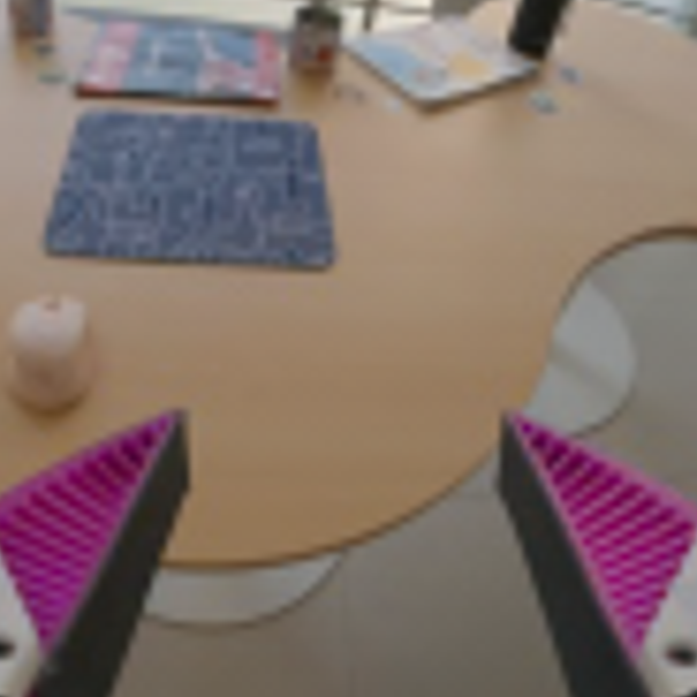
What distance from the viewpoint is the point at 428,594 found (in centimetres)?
122.5

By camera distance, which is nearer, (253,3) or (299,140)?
(299,140)

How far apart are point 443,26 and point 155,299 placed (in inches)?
29.88

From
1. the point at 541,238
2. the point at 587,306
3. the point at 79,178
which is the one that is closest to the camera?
the point at 79,178

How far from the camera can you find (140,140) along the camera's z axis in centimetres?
73.2

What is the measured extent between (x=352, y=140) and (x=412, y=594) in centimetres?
86.1

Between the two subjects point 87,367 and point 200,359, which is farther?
point 200,359

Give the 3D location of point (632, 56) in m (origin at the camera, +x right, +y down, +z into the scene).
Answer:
(0.582, -0.557, 1.154)

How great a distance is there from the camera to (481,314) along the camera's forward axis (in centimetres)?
66.5

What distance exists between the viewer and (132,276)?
61.5 centimetres

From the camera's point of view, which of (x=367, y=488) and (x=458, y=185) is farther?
(x=458, y=185)

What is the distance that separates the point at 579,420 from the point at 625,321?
1.291ft

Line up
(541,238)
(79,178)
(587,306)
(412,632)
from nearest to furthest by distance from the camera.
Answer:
(79,178)
(541,238)
(412,632)
(587,306)

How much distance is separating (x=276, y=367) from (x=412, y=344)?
132 mm

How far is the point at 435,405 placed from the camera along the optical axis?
0.591 m

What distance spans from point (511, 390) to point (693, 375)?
1298mm

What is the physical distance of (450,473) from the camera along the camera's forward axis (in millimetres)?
552

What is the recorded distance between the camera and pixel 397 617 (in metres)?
1.187

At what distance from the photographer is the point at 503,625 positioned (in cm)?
120.2

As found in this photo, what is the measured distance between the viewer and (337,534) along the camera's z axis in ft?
1.651

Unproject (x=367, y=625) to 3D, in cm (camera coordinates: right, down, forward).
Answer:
(3.5, 52.8, 116.9)

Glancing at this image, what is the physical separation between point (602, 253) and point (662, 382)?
1.021 metres

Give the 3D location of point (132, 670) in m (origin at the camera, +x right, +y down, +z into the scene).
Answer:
(-0.369, 0.603, 1.037)
